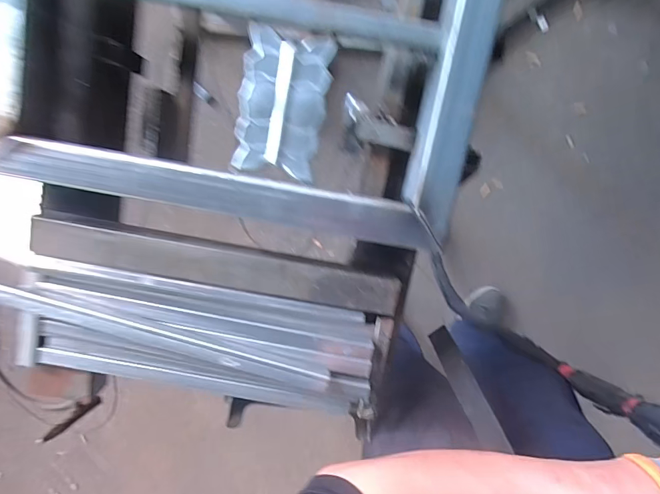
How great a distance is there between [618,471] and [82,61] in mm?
621

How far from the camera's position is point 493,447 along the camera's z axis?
1.496 ft

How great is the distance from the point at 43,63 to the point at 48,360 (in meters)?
0.333

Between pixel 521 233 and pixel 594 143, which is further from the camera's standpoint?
pixel 521 233

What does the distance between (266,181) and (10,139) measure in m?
0.237

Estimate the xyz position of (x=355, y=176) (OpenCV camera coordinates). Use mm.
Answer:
(30, -81, 462)

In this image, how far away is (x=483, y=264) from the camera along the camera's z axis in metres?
1.360

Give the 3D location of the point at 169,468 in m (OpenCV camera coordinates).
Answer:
(-0.625, 0.862, 1.564)

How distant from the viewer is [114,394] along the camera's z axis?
1.416 metres

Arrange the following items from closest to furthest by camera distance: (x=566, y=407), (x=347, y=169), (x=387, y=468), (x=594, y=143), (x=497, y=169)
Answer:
1. (x=387, y=468)
2. (x=347, y=169)
3. (x=566, y=407)
4. (x=594, y=143)
5. (x=497, y=169)

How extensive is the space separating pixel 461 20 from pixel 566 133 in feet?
3.516

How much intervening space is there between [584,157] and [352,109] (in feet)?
3.614

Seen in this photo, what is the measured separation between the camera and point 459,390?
0.518 metres

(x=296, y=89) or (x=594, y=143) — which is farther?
(x=594, y=143)

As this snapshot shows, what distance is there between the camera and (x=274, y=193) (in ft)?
1.237

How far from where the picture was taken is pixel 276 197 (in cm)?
37.7

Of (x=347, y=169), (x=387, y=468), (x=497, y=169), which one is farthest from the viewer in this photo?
(x=497, y=169)

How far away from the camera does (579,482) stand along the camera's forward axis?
0.972 ft

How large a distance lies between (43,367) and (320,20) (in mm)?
512

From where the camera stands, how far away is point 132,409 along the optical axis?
1458mm

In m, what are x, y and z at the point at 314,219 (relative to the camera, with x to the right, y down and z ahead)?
(-0.016, -0.027, 0.397)

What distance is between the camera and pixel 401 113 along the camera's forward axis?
426mm

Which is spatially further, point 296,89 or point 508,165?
point 508,165
